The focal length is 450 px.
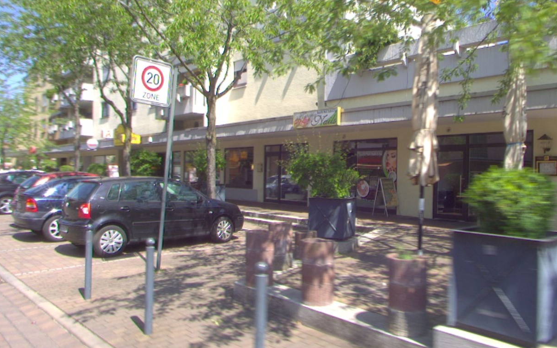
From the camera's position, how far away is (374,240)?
28.6 feet

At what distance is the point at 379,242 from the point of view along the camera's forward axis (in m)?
8.48

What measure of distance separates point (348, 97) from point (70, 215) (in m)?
9.92

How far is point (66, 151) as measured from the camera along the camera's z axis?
136 feet

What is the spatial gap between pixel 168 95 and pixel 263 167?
12.5m

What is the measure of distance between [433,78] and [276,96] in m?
13.5

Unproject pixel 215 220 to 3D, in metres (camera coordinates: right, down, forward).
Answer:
(-1.39, 1.01, 10.25)

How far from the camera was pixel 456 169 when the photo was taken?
582 inches

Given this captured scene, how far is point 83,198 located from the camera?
28.9 ft

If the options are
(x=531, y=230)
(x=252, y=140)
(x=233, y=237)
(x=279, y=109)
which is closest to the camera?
(x=531, y=230)

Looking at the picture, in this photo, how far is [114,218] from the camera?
889 centimetres

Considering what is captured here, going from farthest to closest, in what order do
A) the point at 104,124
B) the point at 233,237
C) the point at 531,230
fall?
the point at 104,124 → the point at 233,237 → the point at 531,230

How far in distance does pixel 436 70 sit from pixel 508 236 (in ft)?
11.1

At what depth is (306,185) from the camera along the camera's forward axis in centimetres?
794

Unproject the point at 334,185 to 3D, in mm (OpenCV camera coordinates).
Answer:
(994, 192, 7967)

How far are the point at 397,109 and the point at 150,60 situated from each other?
6776mm

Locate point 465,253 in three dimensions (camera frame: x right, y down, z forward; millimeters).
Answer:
(3182, 1307, 7451)

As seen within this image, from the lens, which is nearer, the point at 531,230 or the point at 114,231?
the point at 531,230

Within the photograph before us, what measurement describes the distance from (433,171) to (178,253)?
209 inches

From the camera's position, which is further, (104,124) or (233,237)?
(104,124)

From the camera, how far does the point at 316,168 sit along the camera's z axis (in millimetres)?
7707

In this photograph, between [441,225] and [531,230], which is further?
[441,225]

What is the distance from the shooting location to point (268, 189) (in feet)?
65.5
